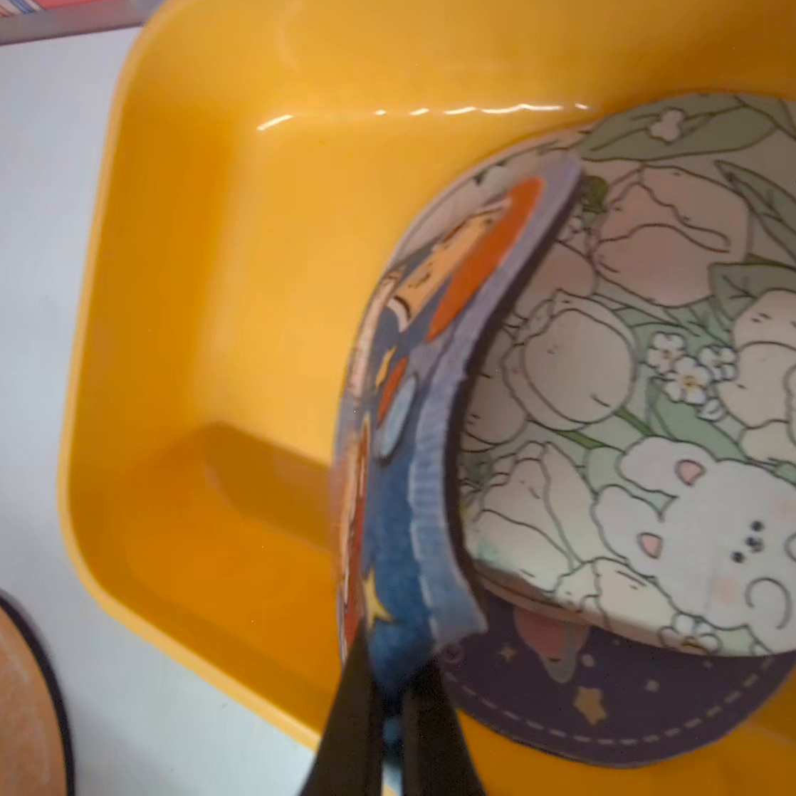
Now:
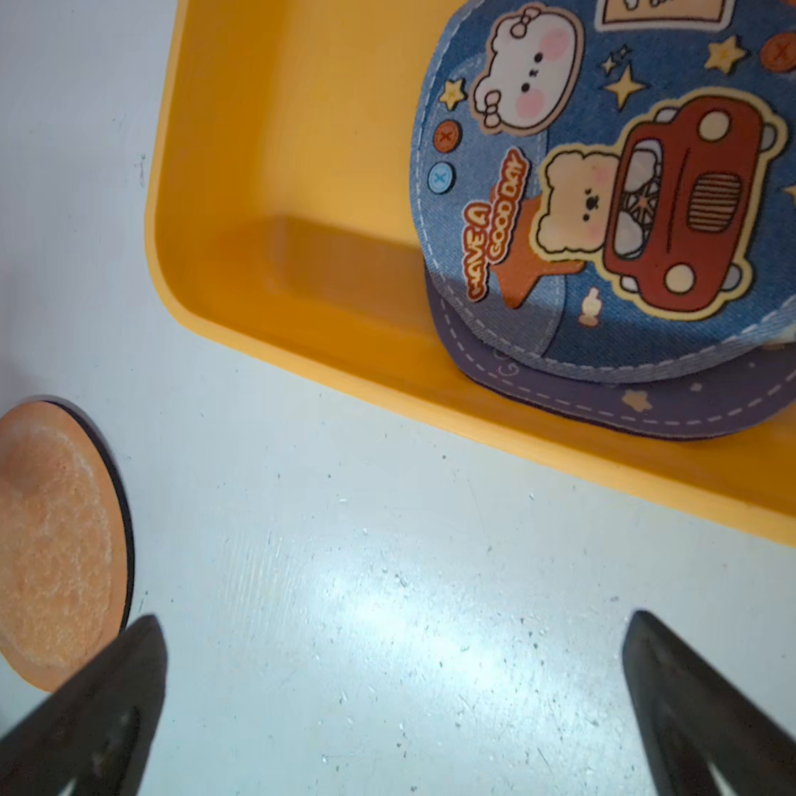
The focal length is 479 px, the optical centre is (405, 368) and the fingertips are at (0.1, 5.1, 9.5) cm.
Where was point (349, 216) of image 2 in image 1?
[282, 433]
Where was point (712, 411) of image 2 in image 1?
[669, 721]
